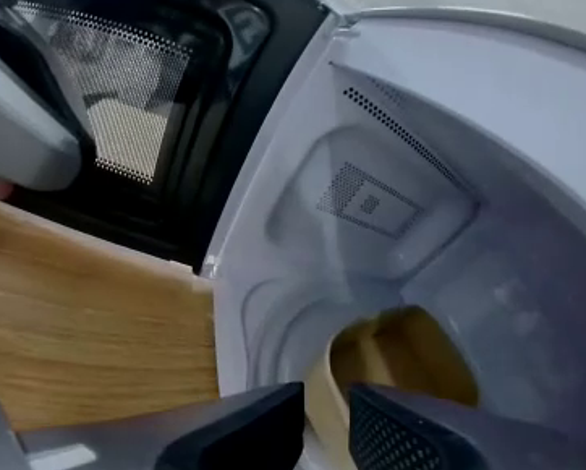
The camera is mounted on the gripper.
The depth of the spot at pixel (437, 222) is 272 millimetres.
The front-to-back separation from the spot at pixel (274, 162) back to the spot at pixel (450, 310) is 99 millimetres.
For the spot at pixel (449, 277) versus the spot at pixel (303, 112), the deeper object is the spot at pixel (449, 277).
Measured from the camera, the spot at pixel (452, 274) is 279 millimetres away.
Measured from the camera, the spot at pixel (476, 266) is 255 millimetres away.
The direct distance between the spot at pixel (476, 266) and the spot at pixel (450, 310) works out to 68 millimetres.
